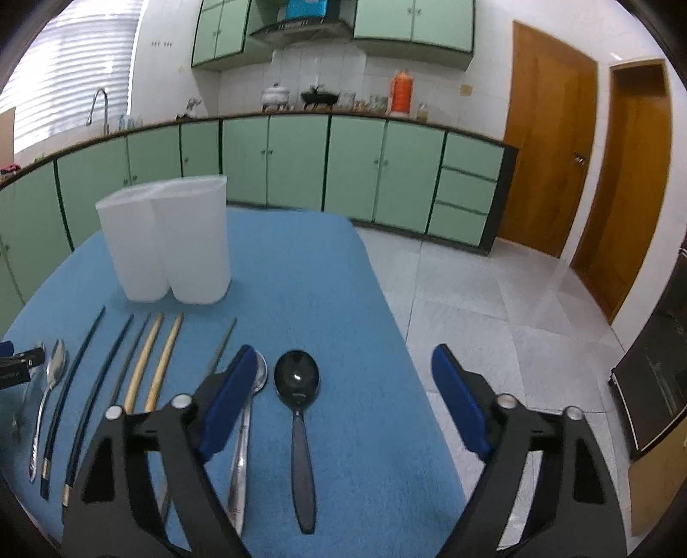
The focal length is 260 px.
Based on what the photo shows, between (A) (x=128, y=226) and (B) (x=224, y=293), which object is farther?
(B) (x=224, y=293)

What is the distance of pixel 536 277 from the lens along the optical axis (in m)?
1.480

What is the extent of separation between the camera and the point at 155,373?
0.540ft

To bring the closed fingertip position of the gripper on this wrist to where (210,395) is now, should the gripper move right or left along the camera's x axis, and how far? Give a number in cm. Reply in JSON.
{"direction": "left", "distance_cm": 4.5}

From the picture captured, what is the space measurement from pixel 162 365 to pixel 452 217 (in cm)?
168.9

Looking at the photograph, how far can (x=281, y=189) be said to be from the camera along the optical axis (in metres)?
1.822

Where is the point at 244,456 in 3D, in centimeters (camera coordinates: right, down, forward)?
(-6.4, 11.0, 13.1)

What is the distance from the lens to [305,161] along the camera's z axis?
5.440ft

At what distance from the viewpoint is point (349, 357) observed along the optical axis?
0.218 meters

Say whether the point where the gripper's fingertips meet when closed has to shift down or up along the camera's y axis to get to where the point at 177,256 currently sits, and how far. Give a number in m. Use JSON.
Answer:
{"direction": "up", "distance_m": 0.062}

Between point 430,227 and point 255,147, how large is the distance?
54.13 inches

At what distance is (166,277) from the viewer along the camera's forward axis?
0.249m

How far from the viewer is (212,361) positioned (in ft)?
0.629

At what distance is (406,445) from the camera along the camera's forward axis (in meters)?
0.153

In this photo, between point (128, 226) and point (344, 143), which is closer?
point (128, 226)

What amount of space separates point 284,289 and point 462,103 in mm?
2097

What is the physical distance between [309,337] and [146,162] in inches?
66.07

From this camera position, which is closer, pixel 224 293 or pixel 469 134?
pixel 224 293

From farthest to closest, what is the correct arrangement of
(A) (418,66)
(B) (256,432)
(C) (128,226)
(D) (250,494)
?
(A) (418,66) → (C) (128,226) → (B) (256,432) → (D) (250,494)

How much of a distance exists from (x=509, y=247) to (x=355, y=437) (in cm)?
219.7

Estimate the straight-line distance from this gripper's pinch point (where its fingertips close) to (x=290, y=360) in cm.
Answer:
7.5

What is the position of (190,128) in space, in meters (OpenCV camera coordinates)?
(-1.090, -1.078, 1.394)

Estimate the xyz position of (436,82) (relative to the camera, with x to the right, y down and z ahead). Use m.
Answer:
(0.705, -1.530, 1.509)

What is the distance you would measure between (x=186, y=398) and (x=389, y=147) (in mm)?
1664

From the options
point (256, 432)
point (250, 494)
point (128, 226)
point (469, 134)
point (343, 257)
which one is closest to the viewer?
point (250, 494)

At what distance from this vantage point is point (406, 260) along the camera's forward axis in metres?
1.465

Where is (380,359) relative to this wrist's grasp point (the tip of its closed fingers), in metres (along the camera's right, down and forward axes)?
(0.029, 0.030, 0.090)
